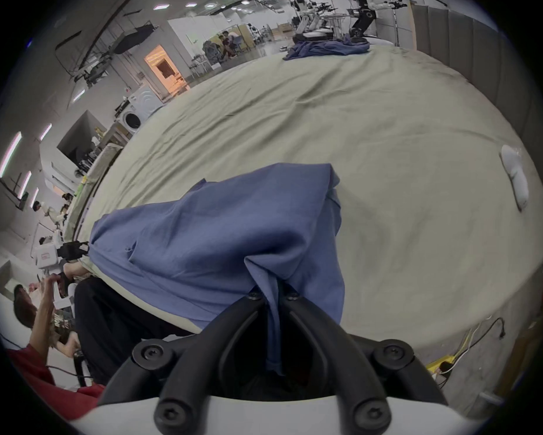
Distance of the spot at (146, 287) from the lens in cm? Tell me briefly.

I'd say 14.0 centimeters.

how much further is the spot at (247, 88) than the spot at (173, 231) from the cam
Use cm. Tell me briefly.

By about 23.7 centimeters.

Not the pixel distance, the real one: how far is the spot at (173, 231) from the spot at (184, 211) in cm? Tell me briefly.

I get 2.2 centimeters.

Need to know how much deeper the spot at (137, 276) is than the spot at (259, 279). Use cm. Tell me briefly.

I'd say 5.6 centimeters.

